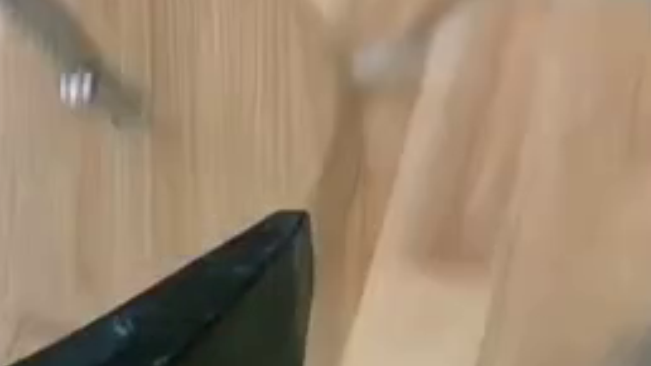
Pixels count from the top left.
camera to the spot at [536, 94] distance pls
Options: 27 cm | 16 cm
27 cm
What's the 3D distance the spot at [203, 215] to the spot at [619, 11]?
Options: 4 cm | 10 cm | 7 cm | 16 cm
16 cm
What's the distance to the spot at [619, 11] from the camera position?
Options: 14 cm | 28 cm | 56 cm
28 cm
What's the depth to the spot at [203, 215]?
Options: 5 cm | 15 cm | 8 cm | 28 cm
28 cm
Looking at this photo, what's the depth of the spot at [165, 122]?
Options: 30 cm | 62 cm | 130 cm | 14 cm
30 cm
